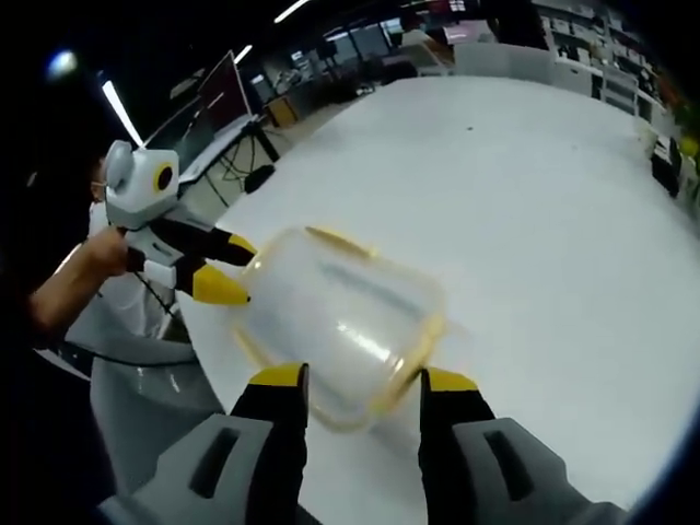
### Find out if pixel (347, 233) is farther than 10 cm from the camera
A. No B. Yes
B.

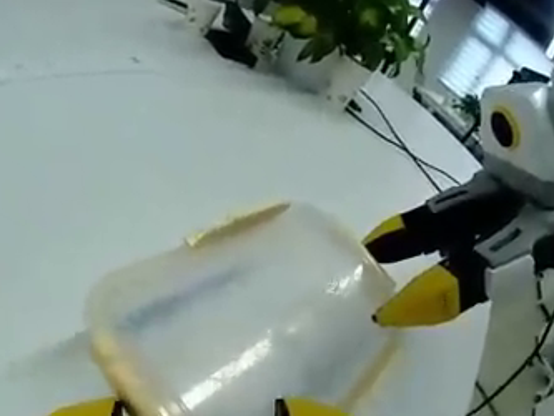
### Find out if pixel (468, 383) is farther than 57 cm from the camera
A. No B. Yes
A.

